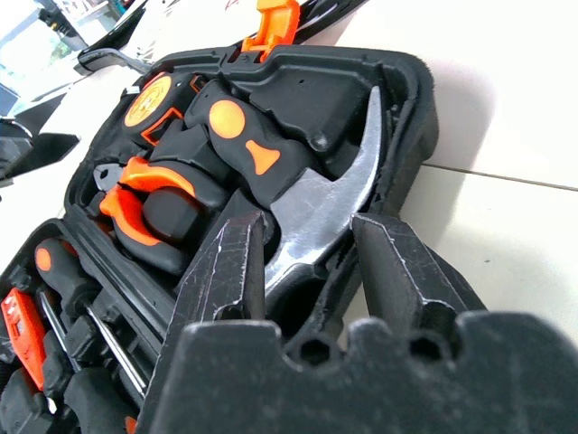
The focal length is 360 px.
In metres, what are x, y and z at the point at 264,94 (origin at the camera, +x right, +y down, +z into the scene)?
(-0.010, -0.060, 0.181)

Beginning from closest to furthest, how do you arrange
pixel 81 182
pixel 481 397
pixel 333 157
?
pixel 481 397, pixel 333 157, pixel 81 182

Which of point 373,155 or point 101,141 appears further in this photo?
point 101,141

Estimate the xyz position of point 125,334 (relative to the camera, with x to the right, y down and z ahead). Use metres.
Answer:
(-0.075, 0.057, 0.166)

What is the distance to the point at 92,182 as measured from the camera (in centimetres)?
24.6

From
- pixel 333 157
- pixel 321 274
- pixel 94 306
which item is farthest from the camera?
pixel 94 306

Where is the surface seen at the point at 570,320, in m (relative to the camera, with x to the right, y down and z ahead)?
(0.078, 0.029, 0.095)

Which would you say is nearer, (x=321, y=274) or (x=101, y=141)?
(x=321, y=274)

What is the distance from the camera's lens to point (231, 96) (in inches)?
7.98

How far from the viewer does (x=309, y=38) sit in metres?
0.224

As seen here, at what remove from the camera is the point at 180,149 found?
193 millimetres

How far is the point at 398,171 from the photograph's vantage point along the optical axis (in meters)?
0.122

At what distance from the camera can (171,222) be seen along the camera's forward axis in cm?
17.7

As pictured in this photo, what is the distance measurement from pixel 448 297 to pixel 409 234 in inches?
0.99

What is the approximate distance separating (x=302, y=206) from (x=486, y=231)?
0.206 feet

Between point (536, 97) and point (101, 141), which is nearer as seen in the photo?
point (536, 97)

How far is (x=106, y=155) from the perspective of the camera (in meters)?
0.251

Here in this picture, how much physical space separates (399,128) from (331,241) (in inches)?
1.86

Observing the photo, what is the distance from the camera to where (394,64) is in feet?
0.448

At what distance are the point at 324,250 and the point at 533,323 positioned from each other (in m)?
0.069

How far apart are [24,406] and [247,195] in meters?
0.154

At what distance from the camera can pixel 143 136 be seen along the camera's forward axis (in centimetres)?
23.1
